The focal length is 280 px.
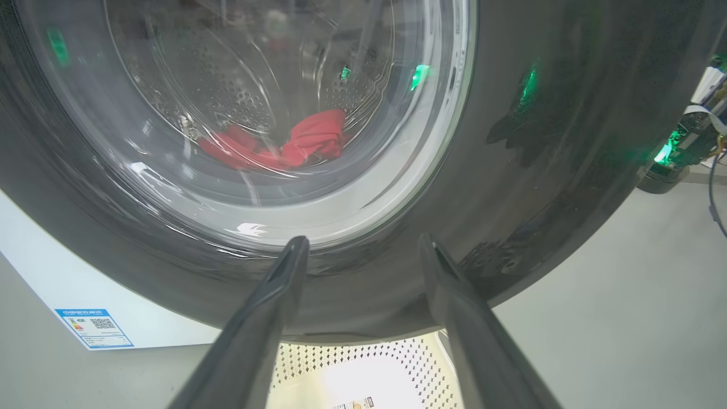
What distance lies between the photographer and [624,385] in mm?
520

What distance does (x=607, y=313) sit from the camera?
0.649 metres

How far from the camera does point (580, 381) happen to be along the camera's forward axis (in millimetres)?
520

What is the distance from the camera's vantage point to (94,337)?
1.336ft

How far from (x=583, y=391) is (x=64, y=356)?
92.7 cm

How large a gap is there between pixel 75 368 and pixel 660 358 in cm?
113.1

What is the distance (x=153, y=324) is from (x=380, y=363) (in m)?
0.370

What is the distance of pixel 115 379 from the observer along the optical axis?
1.375 feet

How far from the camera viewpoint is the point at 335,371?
1.538 ft

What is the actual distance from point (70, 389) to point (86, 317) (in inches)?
5.49

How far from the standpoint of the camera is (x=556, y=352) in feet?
1.835

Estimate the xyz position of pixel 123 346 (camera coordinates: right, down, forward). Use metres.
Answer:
(-0.390, 0.241, 0.434)

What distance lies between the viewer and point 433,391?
1.381ft

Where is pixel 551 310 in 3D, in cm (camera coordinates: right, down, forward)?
(44.1, 26.1, 63.6)
